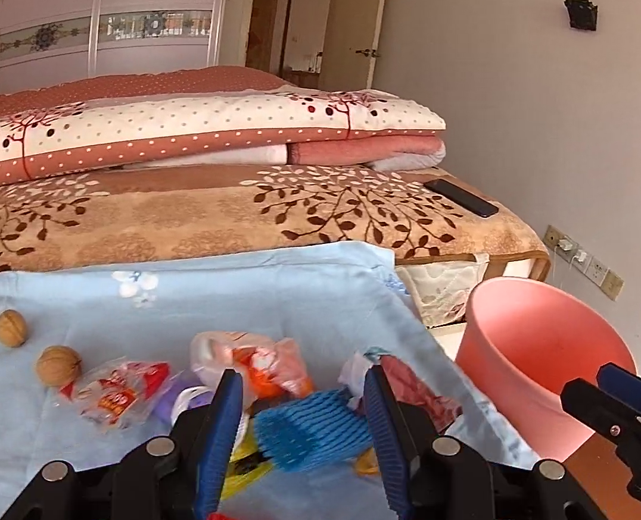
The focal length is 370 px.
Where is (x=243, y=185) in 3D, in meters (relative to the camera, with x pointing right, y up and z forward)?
(-0.123, 0.122, 0.579)

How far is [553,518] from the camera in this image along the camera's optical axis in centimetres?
4.8

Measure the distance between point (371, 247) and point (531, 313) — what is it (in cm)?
23.3

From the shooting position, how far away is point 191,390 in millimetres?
210

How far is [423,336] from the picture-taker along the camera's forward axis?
1.109 feet

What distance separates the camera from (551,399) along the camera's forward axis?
0.24m

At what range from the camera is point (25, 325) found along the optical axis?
0.25 metres

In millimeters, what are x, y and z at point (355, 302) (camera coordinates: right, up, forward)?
(38, -45, 386)

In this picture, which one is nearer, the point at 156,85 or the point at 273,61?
the point at 156,85

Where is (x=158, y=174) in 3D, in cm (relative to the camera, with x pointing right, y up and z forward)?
(-27.7, 15.2, 58.0)

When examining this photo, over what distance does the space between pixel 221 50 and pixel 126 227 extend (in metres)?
2.65

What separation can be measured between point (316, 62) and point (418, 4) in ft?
5.25

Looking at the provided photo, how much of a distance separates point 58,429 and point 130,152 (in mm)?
504

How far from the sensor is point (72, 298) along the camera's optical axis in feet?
1.01

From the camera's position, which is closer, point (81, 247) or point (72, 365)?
point (72, 365)

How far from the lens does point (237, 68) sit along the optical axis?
1536 mm

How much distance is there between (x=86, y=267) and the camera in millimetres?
339

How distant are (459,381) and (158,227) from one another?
39.5cm

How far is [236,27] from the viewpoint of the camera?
254.4 centimetres

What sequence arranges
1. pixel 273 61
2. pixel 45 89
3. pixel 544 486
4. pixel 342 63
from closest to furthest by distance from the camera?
1. pixel 544 486
2. pixel 45 89
3. pixel 342 63
4. pixel 273 61

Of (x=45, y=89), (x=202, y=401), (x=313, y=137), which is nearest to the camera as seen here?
(x=202, y=401)

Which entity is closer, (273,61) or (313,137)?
(313,137)

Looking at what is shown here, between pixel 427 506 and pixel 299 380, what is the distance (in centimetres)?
16.8
